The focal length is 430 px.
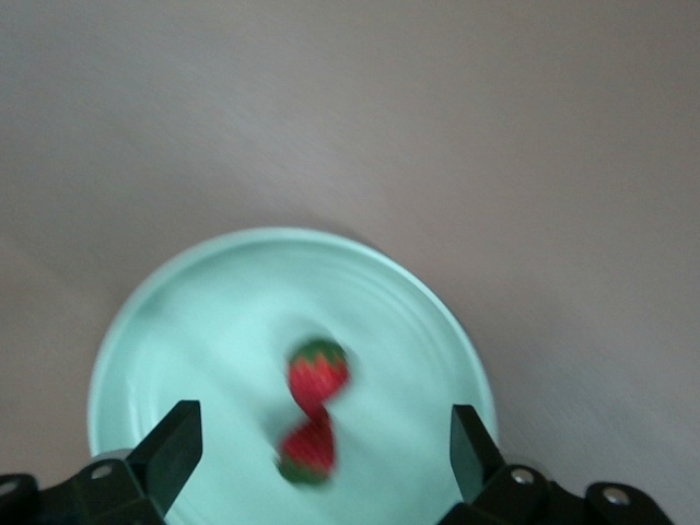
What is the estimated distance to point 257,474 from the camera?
231 millimetres

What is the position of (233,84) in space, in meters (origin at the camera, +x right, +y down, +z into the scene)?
(-0.064, -0.097, 0.225)

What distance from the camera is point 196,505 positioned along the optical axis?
0.757ft

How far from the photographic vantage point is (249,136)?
0.226 meters

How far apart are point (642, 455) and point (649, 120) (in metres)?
0.174

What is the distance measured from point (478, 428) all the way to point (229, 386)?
146 mm

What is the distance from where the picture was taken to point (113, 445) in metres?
0.218

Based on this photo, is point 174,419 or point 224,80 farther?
point 224,80

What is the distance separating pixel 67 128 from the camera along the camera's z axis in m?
0.232

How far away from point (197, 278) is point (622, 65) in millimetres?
240

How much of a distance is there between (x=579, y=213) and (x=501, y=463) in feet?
0.497

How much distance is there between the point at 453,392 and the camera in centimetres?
21.4

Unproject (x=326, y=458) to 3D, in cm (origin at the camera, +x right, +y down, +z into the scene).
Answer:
(-1.3, 9.2, 20.3)

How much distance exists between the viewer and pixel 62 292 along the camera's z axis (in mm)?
239

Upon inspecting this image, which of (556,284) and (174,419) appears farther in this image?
(556,284)

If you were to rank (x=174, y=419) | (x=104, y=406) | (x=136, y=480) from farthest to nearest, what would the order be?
(x=104, y=406), (x=174, y=419), (x=136, y=480)

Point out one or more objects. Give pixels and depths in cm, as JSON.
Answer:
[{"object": "plate", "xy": [197, 327], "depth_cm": 22.4}]

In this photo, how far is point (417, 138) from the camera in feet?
0.722
